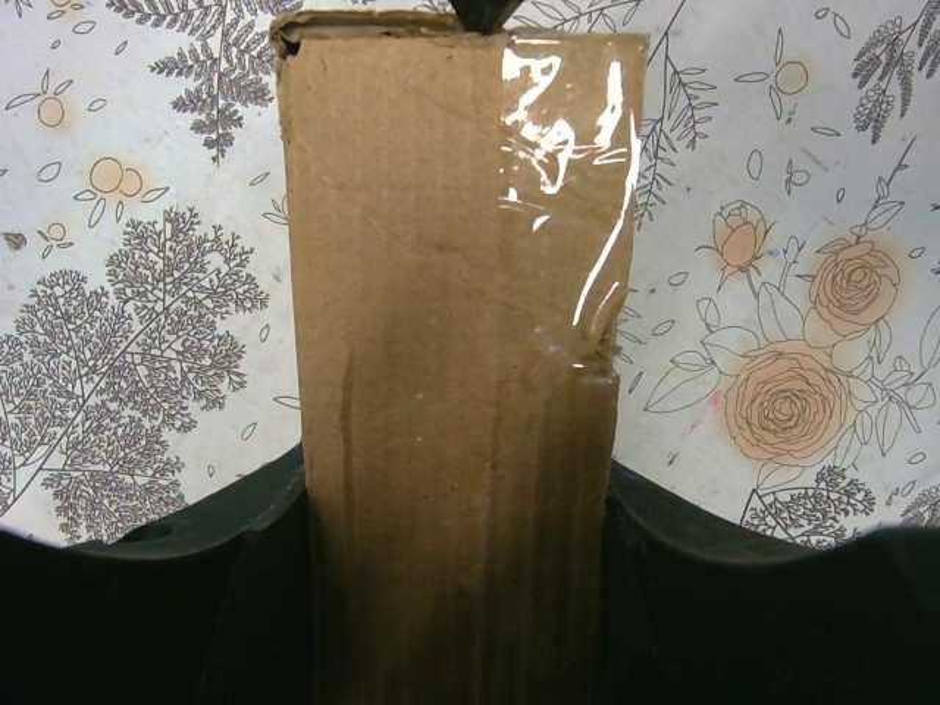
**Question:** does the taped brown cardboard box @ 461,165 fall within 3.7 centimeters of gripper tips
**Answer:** no

